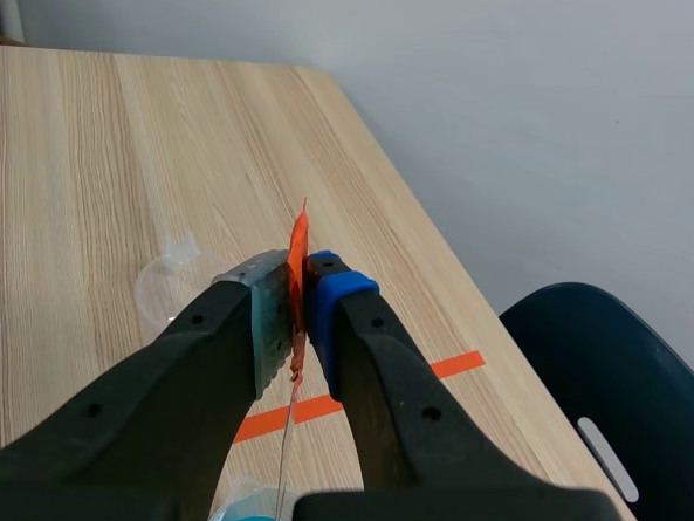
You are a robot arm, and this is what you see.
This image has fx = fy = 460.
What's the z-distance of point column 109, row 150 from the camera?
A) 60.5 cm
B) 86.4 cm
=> A) 60.5 cm
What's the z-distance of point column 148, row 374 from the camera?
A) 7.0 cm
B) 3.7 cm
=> A) 7.0 cm
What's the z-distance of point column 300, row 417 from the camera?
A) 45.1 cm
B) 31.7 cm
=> A) 45.1 cm
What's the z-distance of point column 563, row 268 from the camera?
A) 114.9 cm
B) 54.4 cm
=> A) 114.9 cm
